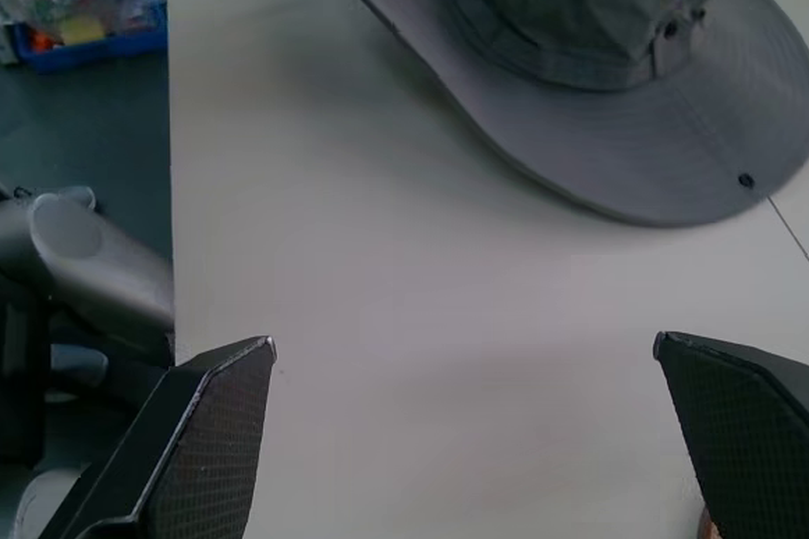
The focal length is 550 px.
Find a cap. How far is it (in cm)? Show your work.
Location: (616, 71)
Edge pixels: (469, 39), (691, 39)
Apparent size = 691 - 469 = 222 px
True size ≈ 10.9 cm
Distance from the camera = focal length * true size / apparent size = 550 * 10.9 / 222 = 27.0 cm
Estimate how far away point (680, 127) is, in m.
0.274
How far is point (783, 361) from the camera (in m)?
0.076
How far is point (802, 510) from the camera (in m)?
0.066
